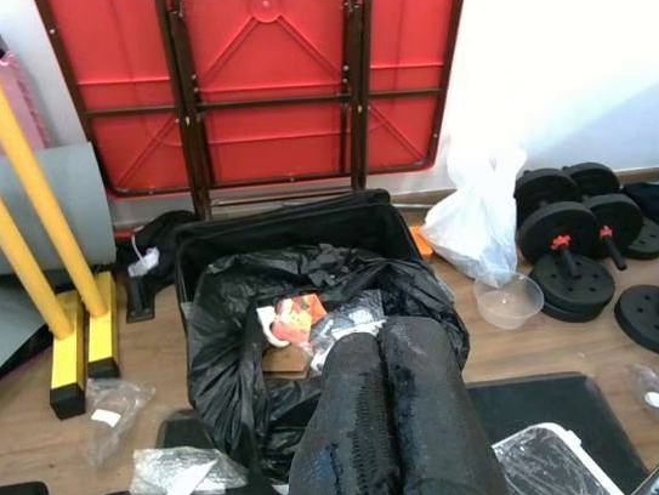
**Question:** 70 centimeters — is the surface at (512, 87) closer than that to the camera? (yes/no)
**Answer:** no

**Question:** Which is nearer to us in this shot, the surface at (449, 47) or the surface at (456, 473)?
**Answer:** surface at (456, 473)

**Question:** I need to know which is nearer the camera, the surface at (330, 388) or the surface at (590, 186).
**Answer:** surface at (330, 388)

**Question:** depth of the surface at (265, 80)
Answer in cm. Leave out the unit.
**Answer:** 110.4

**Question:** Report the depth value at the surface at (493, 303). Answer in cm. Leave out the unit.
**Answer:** 120.6

